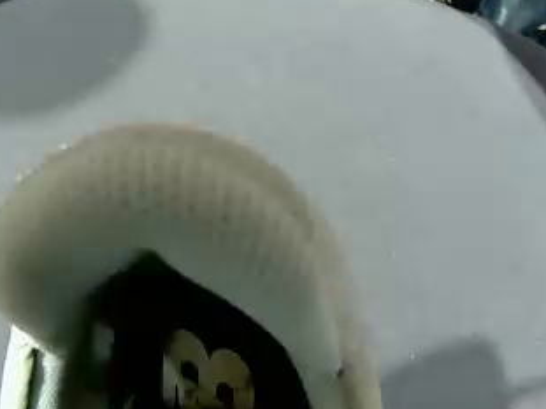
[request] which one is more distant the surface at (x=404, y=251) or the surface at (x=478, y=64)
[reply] The surface at (x=478, y=64)
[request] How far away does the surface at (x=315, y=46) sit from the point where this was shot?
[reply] Roughly 213 mm
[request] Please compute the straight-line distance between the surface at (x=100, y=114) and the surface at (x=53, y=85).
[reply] Roughly 43 mm
